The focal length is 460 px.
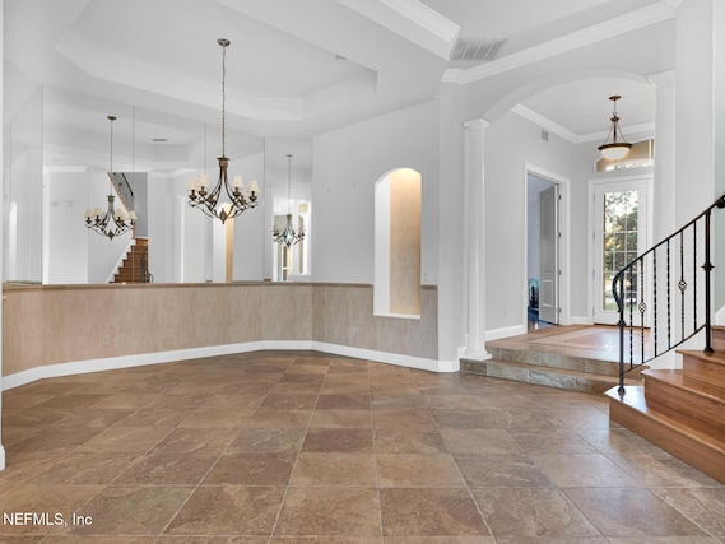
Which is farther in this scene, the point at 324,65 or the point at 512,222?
the point at 512,222

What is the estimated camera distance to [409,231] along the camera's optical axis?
6497mm

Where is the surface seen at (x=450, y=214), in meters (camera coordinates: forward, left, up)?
(5.52, -1.06, 0.69)

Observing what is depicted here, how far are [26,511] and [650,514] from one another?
3.12 metres

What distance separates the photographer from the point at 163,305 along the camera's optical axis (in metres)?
6.17

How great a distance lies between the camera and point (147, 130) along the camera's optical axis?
6.18 meters

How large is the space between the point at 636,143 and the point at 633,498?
7161 millimetres

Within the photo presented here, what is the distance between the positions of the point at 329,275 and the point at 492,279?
2.36 metres

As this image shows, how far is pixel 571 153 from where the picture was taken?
326 inches

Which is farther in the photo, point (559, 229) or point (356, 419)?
point (559, 229)

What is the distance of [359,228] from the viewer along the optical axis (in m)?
6.44

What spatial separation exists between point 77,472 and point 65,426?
3.36ft

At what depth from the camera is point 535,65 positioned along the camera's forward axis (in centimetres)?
492

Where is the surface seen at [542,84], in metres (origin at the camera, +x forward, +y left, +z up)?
(4.99, -1.95, 2.03)

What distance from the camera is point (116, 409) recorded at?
401 cm

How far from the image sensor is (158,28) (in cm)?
448

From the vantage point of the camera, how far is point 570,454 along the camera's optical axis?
3039mm

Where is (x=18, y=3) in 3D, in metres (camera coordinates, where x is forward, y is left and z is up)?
(3.54, 2.67, 2.09)

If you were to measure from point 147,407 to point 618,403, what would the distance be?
3.98 meters

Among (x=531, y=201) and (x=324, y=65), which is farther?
(x=531, y=201)

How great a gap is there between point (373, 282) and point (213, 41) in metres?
3.40

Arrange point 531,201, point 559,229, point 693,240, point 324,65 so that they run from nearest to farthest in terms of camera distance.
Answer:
point 693,240 < point 324,65 < point 559,229 < point 531,201

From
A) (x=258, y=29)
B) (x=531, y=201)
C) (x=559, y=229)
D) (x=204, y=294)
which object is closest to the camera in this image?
(x=258, y=29)
